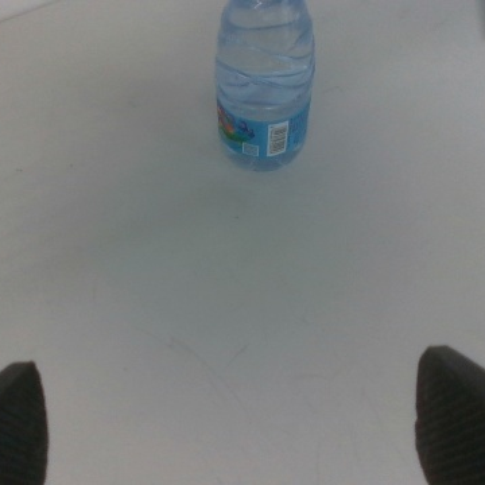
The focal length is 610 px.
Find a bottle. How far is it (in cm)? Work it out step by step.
Position in the image: (266, 81)
Edges: (216, 84), (313, 84)
Apparent size = 313 - 216 = 97 px
Actual size ≈ 6.3 cm
Depth = focal length · actual size / apparent size = 610 · 6.3 / 97 = 39.6 cm
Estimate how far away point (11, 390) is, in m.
0.101
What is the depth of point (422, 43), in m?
0.513
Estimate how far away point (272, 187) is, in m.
0.448
